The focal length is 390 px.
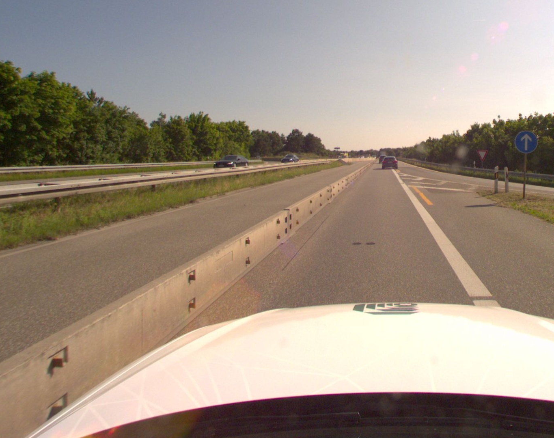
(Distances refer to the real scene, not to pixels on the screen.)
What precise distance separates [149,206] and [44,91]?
2679cm

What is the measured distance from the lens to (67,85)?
38294 mm

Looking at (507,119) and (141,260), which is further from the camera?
(507,119)

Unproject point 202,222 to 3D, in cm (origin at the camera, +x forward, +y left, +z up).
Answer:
(1008, 159, -3)

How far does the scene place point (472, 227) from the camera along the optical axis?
7.49m

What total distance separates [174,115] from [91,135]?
2899cm

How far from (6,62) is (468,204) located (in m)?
33.3

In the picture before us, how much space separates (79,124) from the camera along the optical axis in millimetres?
38542

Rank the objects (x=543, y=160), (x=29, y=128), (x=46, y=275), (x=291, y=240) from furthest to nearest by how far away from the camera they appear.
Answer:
1. (x=29, y=128)
2. (x=543, y=160)
3. (x=291, y=240)
4. (x=46, y=275)

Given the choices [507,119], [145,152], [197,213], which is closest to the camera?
[197,213]

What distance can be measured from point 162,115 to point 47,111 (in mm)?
39054

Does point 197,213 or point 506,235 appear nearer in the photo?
point 506,235

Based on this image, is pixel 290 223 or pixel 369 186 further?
pixel 369 186

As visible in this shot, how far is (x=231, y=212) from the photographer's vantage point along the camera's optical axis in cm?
1155

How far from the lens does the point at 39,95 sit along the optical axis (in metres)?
33.0

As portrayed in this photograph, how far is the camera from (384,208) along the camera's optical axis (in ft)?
35.9

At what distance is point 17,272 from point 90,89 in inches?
2831

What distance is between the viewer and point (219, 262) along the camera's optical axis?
474 centimetres

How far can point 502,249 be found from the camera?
574 centimetres

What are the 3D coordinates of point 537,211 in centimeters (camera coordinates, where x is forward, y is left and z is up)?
(849, -630, 6)

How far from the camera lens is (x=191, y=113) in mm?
65274

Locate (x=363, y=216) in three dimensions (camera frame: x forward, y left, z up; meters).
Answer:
(9.64, -2.17, 0.04)

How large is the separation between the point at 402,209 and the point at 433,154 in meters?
66.5
